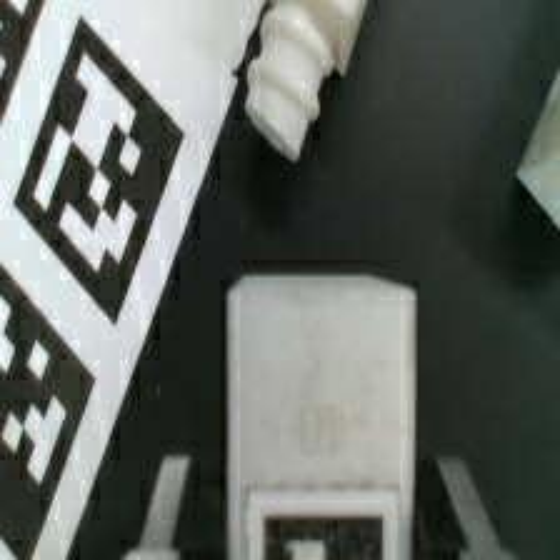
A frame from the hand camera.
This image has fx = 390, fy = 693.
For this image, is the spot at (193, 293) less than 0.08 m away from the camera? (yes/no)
no
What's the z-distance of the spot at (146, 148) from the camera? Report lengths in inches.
5.9 in
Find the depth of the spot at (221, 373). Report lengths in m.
0.145 m
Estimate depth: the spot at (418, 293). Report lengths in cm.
14.2 cm
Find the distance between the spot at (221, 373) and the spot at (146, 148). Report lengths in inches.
2.2 in
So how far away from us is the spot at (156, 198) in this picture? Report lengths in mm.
148 mm
